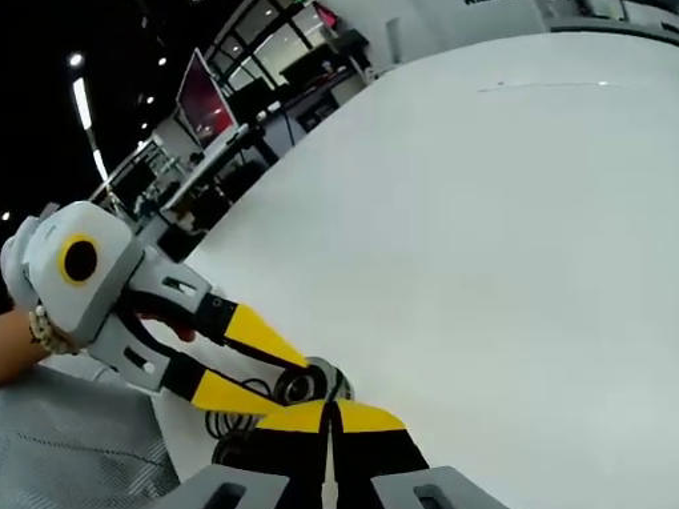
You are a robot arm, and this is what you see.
**I want to know how far point (481,116) is from the camera.
Options: 267 mm | 178 mm | 401 mm | 118 mm**
267 mm

**I want to know how far point (345,403) is from the camera.
Options: 97 mm | 163 mm**
97 mm

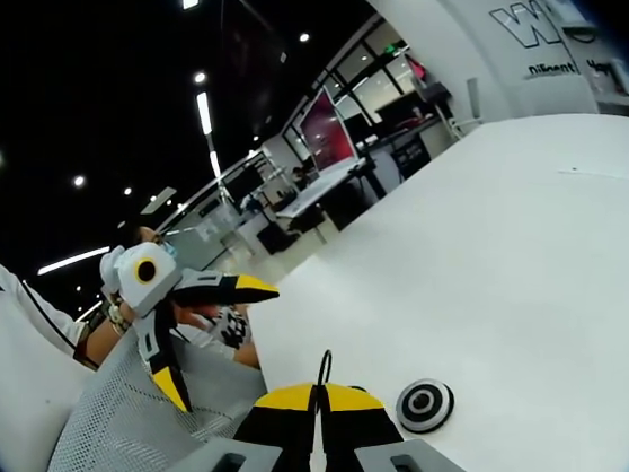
**I want to know how far point (212,227) is from the camera.
Options: 4266 mm | 8184 mm**
4266 mm

**I want to know how far point (353,244) is from the camera.
Options: 477 mm | 238 mm**
477 mm

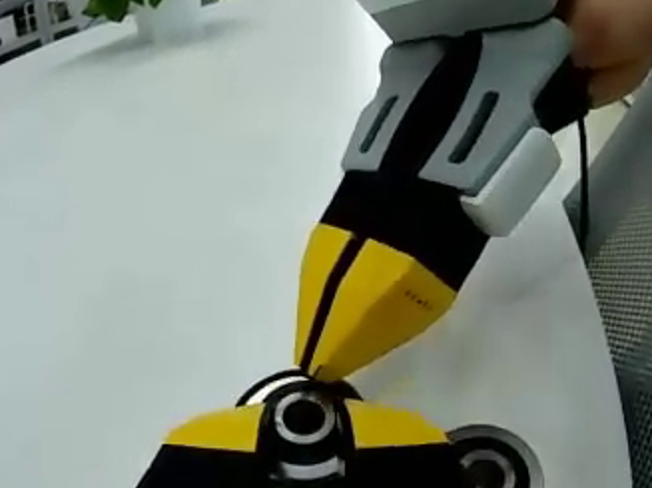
**I want to know how far point (627,395) is from the camera.
Options: 161 mm | 98 mm**
161 mm

**I want to know how far point (248,134) is from the camera.
Options: 231 mm | 342 mm**
342 mm

